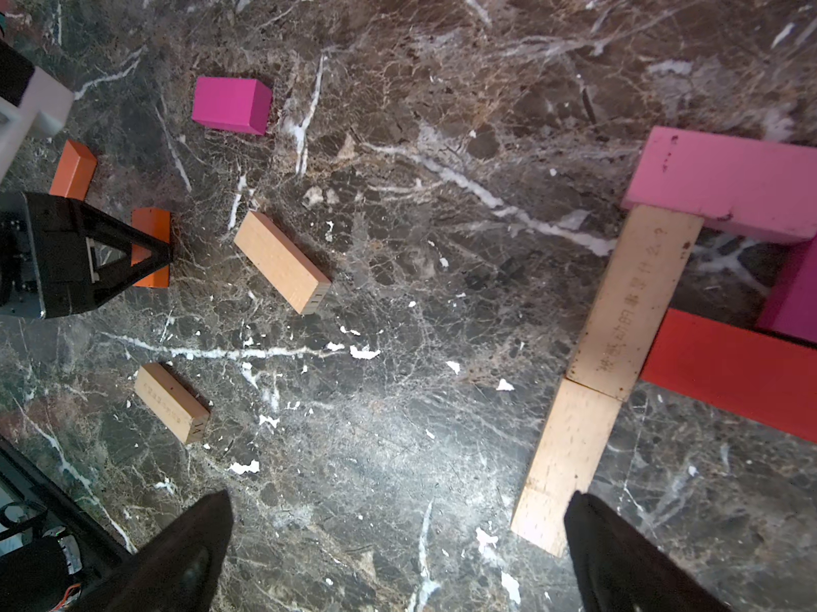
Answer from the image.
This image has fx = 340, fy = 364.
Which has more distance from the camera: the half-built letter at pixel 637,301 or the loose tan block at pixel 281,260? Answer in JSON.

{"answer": "loose tan block"}

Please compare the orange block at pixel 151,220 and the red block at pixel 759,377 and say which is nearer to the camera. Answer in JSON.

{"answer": "red block"}

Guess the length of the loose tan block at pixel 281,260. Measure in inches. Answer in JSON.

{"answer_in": 3.0}

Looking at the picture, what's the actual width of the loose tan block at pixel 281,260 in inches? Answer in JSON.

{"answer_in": 1.1}

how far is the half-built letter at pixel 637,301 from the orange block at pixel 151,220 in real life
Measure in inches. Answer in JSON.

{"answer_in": 13.1}

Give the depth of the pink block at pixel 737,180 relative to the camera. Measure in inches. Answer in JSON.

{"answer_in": 5.1}

